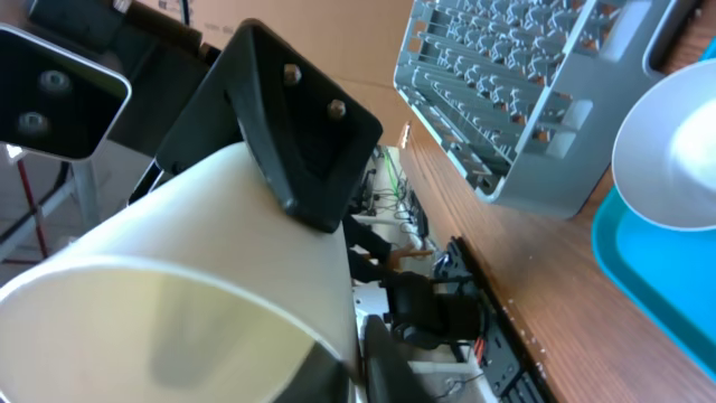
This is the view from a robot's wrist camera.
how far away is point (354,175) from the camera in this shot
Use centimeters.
~10.9 centimeters
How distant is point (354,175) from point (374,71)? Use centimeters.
~85.6 centimeters
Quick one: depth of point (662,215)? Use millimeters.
~274 millimeters
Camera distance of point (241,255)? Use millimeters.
~66 millimeters
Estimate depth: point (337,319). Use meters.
~0.073 meters
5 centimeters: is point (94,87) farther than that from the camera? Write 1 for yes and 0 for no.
1
